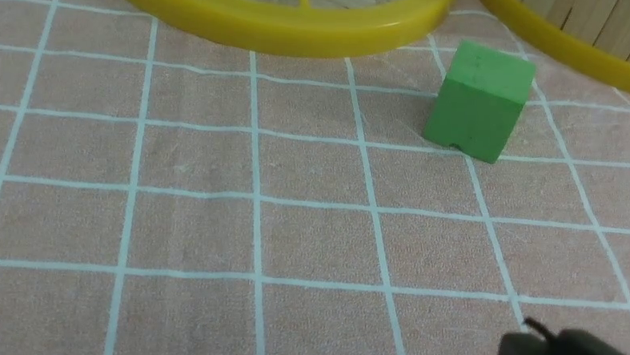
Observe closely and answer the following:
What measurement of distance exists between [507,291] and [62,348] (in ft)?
0.523

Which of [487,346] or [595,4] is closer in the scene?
[487,346]

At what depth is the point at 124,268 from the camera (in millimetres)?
239

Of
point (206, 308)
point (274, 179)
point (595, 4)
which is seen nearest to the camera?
point (206, 308)

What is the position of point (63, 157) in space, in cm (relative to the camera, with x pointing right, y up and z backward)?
(-9.5, 0.8, -26.8)

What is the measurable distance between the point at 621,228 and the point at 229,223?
0.166m

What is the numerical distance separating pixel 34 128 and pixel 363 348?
150 mm

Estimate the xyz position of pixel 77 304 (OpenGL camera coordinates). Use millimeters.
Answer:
(-76, -40, -225)

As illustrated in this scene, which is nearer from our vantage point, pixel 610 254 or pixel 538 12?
pixel 610 254

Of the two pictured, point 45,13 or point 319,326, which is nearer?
point 319,326

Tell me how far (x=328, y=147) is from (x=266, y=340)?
0.333ft

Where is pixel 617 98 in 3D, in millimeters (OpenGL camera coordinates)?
(153, 39, -382)

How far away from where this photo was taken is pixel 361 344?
0.788ft

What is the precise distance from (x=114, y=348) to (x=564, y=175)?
0.212 m

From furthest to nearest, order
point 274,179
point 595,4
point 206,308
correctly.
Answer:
point 595,4 > point 274,179 > point 206,308

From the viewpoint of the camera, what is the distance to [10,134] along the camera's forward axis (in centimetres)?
27.0

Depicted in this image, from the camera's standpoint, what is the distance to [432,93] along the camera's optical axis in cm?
35.2

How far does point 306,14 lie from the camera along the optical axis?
1.128 feet

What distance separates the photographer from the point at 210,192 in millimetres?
273

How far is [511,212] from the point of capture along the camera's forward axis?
0.999 feet

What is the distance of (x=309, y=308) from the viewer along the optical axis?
0.246 m

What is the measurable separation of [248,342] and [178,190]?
70 mm

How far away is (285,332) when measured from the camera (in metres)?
0.236
